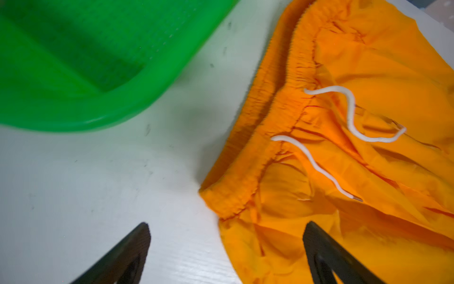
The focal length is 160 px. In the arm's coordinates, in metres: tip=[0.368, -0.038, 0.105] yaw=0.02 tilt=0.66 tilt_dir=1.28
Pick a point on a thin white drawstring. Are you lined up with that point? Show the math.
Thin white drawstring: pixel (338, 89)
Going straight down, the gripper lands at: (209, 204)
Offset right in the picture ~ 0.133 m
Offset up in the picture ~ 0.110 m
Picture right, in the arm's axes = (cos(yaw), sin(yaw)) = (cos(0.02), sin(0.02)) = (1.000, 0.020)
Picture up, in the arm's axes = (-sin(yaw), cos(yaw)) = (-0.020, 1.000)
Move = offset right * picture right + offset up * picture up = 0.133 * (1.000, 0.020) + 0.110 * (-0.020, 1.000) = (0.131, 0.113) m
New position = tip + move = (0.368, -0.038) + (0.131, 0.113) = (0.499, 0.075) m
Distance to move = sqrt(0.131**2 + 0.113**2) = 0.173 m
Lined up (within 0.02 m)? 0.173 >= 0.02, so no
